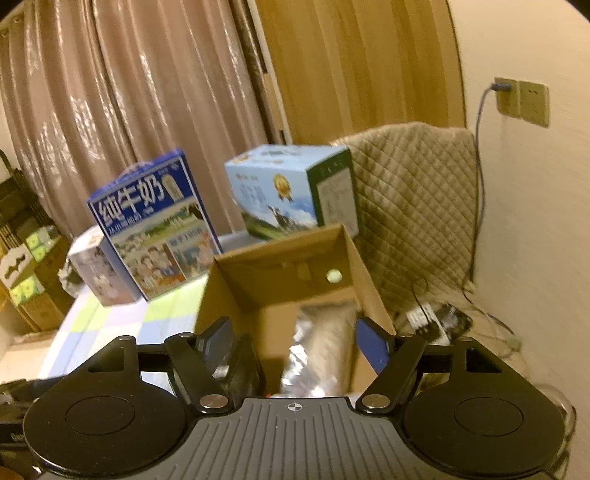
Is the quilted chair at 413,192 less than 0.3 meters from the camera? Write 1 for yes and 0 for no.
0

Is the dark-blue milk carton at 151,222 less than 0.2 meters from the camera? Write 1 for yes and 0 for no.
0

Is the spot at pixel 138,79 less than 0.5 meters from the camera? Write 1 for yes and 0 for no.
0

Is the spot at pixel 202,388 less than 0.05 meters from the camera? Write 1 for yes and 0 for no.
0

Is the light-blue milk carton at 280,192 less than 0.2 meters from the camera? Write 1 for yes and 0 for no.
0

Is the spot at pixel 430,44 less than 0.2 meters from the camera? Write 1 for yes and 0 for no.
0

